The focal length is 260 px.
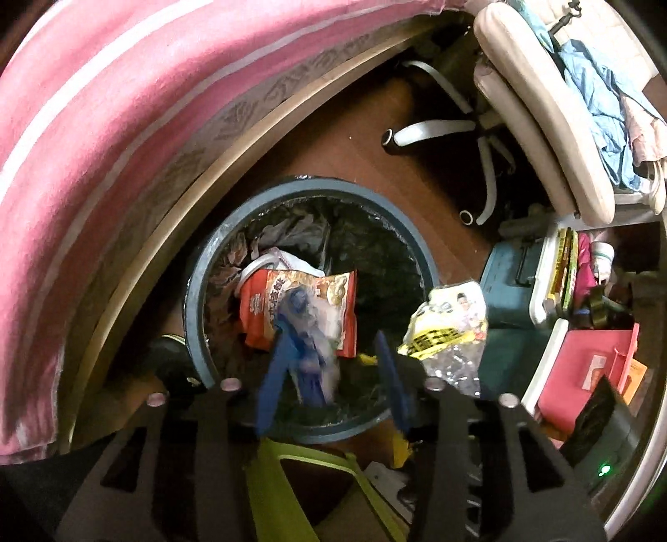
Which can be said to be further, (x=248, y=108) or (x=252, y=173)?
(x=252, y=173)

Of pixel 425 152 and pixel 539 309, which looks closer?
pixel 539 309

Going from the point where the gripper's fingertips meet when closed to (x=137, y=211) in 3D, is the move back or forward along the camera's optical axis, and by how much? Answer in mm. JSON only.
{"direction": "forward", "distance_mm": 23}

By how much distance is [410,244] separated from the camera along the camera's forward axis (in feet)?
0.93

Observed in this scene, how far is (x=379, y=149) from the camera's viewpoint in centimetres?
61.1

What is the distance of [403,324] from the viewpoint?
32.2cm

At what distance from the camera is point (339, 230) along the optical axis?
0.33 m

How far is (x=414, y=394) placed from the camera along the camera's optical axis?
0.08m

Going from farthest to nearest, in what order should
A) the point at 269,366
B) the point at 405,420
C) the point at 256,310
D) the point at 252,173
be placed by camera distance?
the point at 252,173
the point at 256,310
the point at 269,366
the point at 405,420

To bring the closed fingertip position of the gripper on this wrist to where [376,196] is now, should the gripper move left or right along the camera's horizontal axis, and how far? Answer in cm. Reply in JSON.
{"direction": "right", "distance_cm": 4.7}

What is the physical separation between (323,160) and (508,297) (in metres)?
0.62

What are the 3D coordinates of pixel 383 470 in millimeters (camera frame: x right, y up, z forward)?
(139, -535, 527)

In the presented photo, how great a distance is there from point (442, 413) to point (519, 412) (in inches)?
1.15

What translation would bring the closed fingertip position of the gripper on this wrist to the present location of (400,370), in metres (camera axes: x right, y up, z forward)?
(0.026, -0.003, -0.041)

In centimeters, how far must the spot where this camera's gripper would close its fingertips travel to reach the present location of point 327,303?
27.5

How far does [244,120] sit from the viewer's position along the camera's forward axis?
22.1 cm

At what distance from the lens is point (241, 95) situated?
16.6cm

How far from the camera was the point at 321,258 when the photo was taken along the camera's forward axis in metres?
0.43

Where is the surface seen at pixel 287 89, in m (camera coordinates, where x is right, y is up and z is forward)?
(-0.051, 0.210, 0.238)

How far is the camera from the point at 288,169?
529 millimetres

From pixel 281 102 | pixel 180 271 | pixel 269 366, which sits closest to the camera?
pixel 269 366

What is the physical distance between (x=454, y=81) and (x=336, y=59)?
63.2cm

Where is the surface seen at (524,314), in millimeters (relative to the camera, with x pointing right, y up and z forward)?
(505, -112, 526)

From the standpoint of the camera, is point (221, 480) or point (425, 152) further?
point (425, 152)

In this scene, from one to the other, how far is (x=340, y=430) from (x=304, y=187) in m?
0.26

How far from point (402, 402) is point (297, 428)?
0.21 m

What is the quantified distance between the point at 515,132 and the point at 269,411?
1.713 ft
